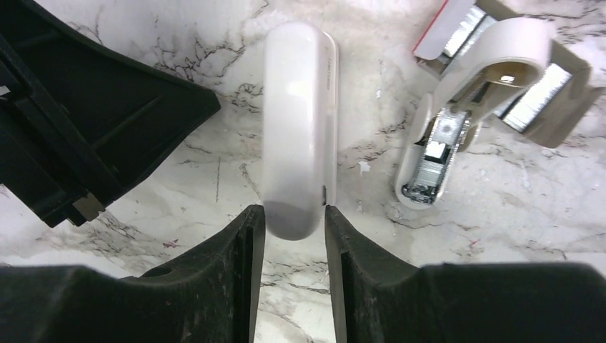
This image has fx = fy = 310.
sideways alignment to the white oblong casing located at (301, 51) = 0.4cm right
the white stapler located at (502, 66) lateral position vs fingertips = 7.2cm right
